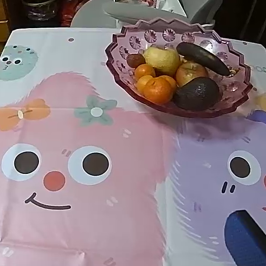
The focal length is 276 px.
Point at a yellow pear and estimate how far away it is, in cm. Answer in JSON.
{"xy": [164, 58], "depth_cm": 48.7}
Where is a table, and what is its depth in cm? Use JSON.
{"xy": [90, 234], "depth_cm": 37.0}
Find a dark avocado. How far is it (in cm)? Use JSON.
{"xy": [197, 94], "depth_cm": 42.9}
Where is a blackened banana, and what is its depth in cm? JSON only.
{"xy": [202, 57], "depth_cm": 46.3}
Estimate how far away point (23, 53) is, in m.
0.584
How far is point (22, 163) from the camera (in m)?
0.431
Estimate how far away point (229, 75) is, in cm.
46.9
